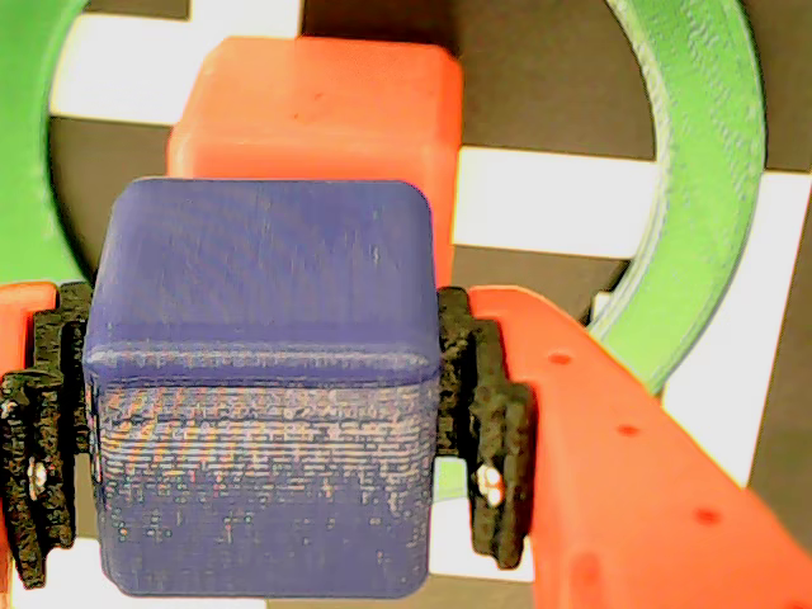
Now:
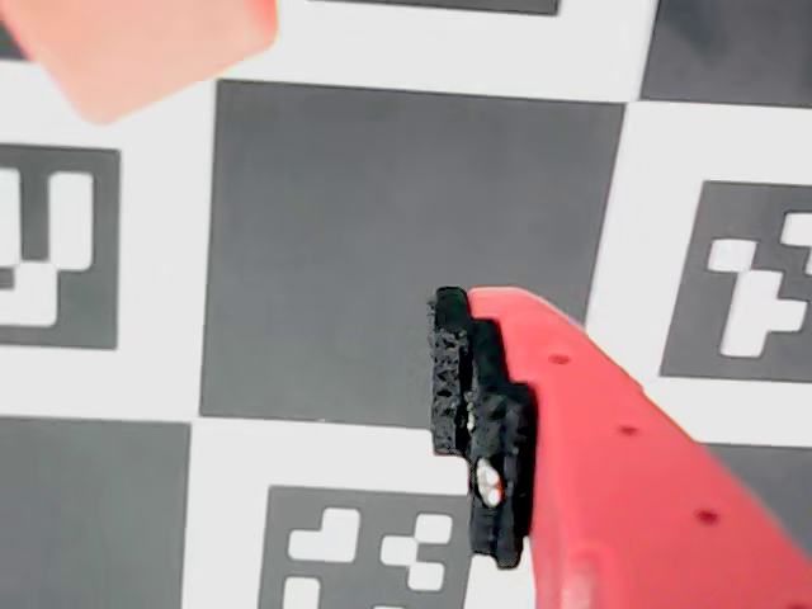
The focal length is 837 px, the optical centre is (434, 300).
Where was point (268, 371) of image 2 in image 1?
out of view
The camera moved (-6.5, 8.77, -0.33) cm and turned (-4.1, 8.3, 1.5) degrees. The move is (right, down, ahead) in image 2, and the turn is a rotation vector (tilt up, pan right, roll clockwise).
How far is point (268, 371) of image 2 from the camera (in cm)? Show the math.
Match in image 1: out of view, so can't triangulate
Depth by eye ≈ 27.1 cm
